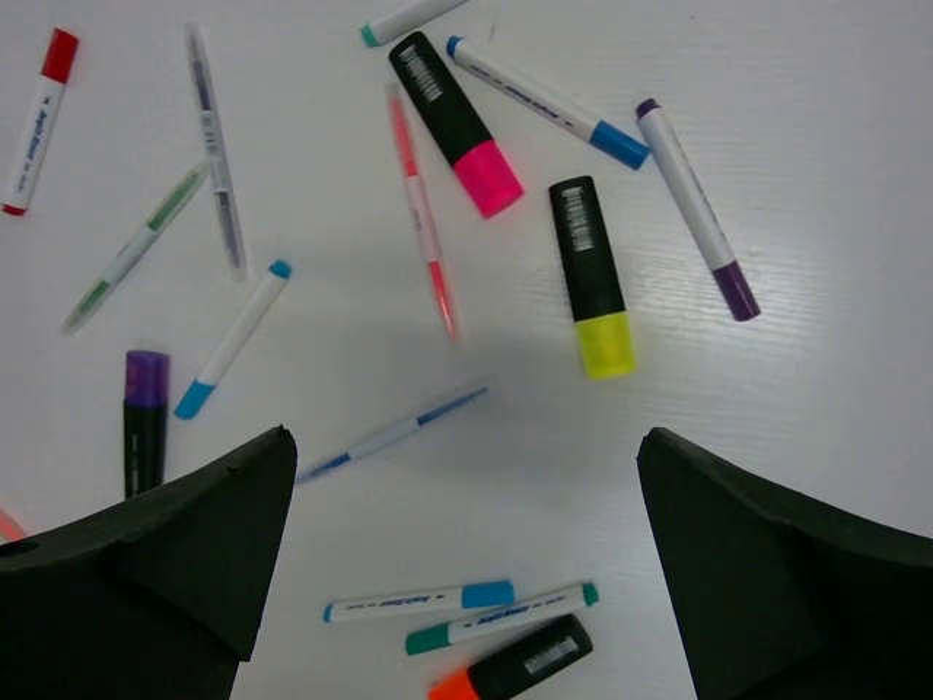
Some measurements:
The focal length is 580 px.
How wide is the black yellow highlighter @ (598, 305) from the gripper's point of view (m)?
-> 0.025 metres
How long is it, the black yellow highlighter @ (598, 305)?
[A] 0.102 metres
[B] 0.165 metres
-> A
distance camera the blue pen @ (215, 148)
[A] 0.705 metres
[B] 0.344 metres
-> B
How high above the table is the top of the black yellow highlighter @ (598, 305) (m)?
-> 0.016 metres
